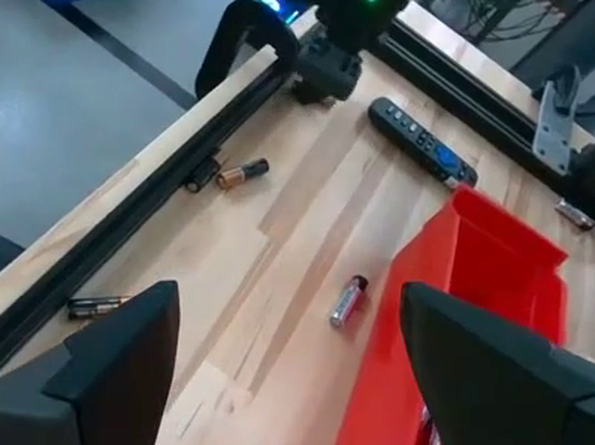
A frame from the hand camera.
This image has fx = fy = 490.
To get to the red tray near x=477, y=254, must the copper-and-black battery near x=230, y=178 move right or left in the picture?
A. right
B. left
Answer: A.
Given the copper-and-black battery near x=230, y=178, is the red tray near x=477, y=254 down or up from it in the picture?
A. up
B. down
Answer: B.
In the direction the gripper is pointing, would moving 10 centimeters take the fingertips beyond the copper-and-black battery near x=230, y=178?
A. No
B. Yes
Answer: A.
